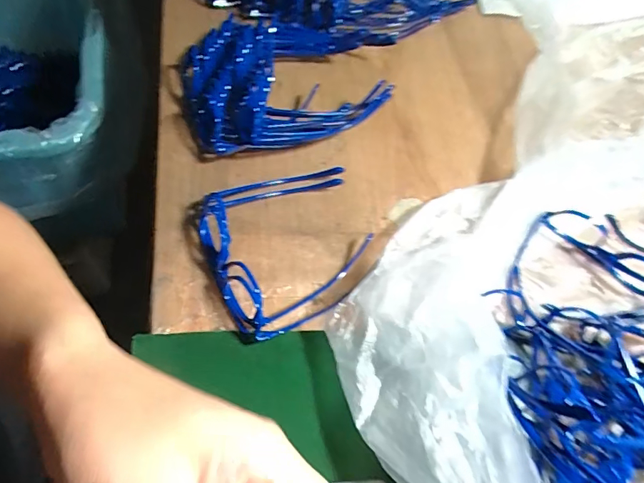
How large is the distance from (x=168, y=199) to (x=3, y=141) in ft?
0.933

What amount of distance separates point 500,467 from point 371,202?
0.789 feet

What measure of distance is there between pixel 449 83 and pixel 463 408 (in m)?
0.353

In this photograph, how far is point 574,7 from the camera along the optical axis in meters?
0.627

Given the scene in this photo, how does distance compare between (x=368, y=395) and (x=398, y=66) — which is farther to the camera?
(x=398, y=66)

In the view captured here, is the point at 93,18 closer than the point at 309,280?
No

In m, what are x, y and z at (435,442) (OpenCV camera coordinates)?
(0.072, 0.128, 0.285)

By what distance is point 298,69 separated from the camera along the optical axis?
485mm

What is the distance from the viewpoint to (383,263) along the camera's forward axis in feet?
1.187

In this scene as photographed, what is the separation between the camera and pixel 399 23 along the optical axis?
53.3 cm

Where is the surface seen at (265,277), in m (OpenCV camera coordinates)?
(-0.050, 0.032, 0.382)

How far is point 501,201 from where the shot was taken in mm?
435

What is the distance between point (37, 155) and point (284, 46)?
12.98 inches

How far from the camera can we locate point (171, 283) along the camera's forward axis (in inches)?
14.21

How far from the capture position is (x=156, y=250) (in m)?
0.373

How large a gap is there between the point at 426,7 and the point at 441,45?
48mm

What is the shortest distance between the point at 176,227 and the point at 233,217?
0.051m

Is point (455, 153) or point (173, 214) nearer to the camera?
point (173, 214)

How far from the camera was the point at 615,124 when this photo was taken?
503 mm

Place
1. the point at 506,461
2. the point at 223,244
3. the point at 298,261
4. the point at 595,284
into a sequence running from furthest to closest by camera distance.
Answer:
1. the point at 595,284
2. the point at 298,261
3. the point at 223,244
4. the point at 506,461

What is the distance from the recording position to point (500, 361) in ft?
0.982

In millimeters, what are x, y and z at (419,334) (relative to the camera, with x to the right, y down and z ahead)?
(69, 67, 325)

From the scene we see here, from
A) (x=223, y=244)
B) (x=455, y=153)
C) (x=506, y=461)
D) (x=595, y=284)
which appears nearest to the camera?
(x=506, y=461)
